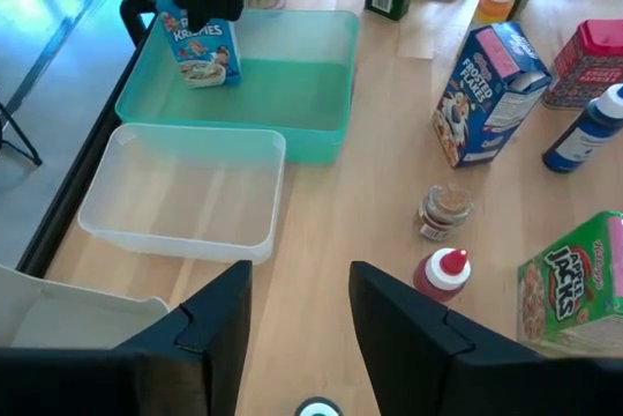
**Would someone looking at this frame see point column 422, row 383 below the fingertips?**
Yes

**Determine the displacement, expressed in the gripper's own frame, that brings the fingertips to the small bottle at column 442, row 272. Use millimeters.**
114 millimetres right, 74 millimetres down, 136 millimetres forward

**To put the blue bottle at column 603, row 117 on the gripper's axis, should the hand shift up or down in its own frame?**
Up

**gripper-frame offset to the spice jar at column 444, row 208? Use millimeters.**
147 millimetres right, 54 millimetres down, 212 millimetres forward

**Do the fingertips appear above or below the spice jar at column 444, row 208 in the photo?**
Below

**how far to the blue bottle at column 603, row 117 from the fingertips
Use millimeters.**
Around 374 millimetres

